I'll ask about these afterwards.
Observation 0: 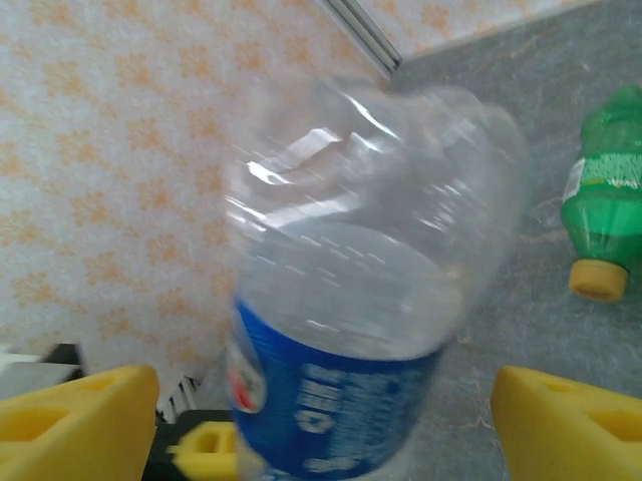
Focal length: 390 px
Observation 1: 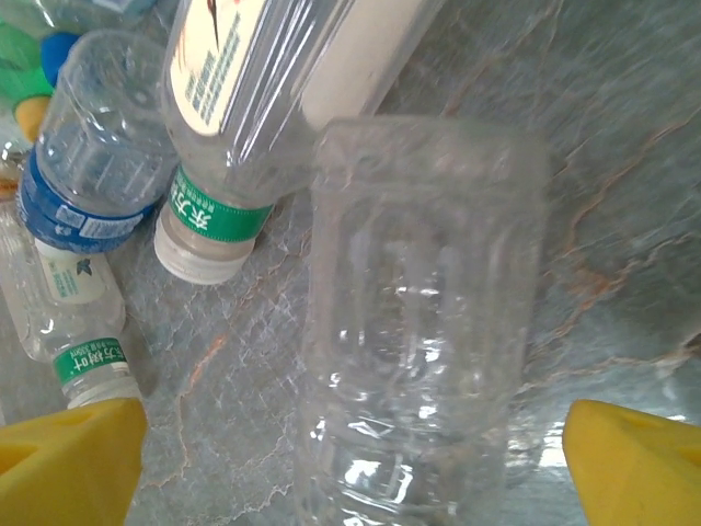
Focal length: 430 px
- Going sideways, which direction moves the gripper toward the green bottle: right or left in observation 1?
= left
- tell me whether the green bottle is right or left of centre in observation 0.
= right
